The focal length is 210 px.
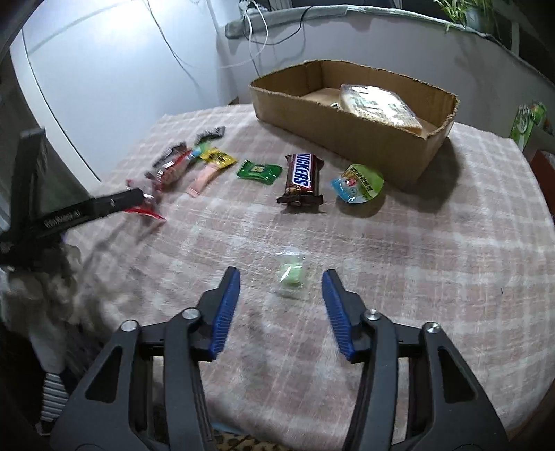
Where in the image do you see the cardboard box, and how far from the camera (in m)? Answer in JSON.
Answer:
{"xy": [333, 130], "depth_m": 0.193}

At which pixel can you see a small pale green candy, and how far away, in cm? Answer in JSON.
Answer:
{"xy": [291, 277], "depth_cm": 15.0}

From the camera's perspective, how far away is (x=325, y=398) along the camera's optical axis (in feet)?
0.308

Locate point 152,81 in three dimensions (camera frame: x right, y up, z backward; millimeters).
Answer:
(-330, 361, -400)

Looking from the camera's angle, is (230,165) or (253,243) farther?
(230,165)

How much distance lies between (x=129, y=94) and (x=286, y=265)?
0.532 meters

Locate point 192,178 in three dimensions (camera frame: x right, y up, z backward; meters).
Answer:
(-0.108, 0.050, -0.249)

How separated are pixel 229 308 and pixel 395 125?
0.211 metres

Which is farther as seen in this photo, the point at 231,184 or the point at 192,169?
the point at 192,169

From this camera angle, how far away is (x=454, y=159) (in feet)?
0.613

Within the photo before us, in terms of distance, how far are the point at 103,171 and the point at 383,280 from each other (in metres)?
0.540

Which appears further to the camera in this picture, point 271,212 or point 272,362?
point 271,212

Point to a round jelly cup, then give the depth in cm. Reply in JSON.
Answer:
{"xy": [359, 182], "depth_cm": 16.8}

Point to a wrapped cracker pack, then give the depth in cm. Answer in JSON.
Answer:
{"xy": [376, 105], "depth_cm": 20.6}

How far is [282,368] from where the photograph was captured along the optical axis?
0.112 m

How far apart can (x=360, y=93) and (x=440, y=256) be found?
215 mm

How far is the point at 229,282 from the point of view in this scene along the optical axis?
0.330ft

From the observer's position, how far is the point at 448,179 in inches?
6.78

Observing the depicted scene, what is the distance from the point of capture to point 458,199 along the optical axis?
0.157m

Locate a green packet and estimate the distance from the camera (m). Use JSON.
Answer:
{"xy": [257, 172], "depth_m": 0.223}

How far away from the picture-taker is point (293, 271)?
0.499ft

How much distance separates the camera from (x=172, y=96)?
1.576 feet
